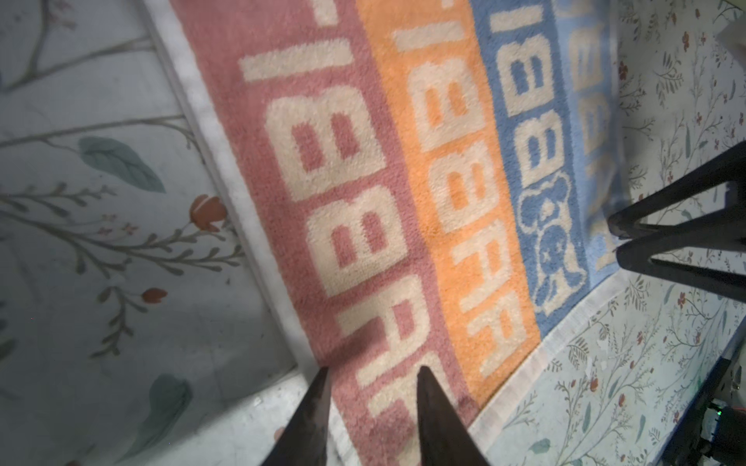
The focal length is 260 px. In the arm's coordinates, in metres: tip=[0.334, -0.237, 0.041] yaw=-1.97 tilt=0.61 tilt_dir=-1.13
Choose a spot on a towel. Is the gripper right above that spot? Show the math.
Towel: pixel (403, 181)
Spot straight below the gripper: (351, 359)
Gap right in the image: about 0.022 m
Gap up in the image: about 0.071 m
Image right, in the arm's axes = (cos(yaw), sin(yaw)) = (cos(-1.97), sin(-1.97)) = (-0.389, -0.921)
Image up, in the arm's axes = (-sin(yaw), cos(yaw)) = (0.921, -0.389)
Move = gap right * image right + gap up * image up = 0.022 * (-0.389, -0.921) + 0.071 * (0.921, -0.389) = (0.057, -0.048) m
Goal = tip + move = (0.334, -0.237) + (0.057, -0.048) = (0.391, -0.285) m
Length of the move = sqrt(0.057^2 + (-0.048)^2) = 0.075 m
Lined up (within 0.02 m)? 0.075 >= 0.02, so no
